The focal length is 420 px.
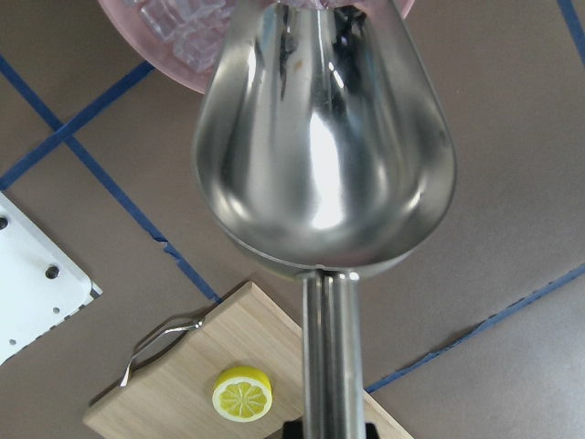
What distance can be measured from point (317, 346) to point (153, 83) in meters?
0.293

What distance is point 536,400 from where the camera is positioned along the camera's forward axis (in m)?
0.492

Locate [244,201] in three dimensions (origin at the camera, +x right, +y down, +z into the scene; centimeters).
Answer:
(-1.6, -0.5, 13.8)

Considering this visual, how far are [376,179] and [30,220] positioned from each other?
365 millimetres

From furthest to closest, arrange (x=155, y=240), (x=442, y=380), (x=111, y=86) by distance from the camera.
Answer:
(x=442, y=380), (x=155, y=240), (x=111, y=86)

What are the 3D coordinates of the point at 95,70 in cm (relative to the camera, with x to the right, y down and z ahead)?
(-16.0, -11.9, 34.2)

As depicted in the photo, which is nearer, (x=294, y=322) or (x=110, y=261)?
(x=110, y=261)

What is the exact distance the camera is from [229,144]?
13.9 centimetres

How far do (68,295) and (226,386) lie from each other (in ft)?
0.576

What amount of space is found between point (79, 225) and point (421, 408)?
41.8 cm

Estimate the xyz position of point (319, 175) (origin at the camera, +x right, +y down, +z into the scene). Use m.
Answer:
(0.008, -0.014, 0.135)

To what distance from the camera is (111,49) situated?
0.337m

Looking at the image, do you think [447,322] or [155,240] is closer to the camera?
[155,240]

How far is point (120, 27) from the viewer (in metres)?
0.243

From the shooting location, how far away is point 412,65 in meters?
0.145

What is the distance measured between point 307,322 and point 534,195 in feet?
1.157

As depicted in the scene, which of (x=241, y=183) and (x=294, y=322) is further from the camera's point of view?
(x=294, y=322)

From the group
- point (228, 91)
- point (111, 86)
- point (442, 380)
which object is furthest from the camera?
point (442, 380)

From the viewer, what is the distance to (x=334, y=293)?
0.430ft

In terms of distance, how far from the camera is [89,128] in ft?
1.175

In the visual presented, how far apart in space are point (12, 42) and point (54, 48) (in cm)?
3.2

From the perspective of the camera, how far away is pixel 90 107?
352 millimetres

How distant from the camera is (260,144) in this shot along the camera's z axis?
5.38 inches
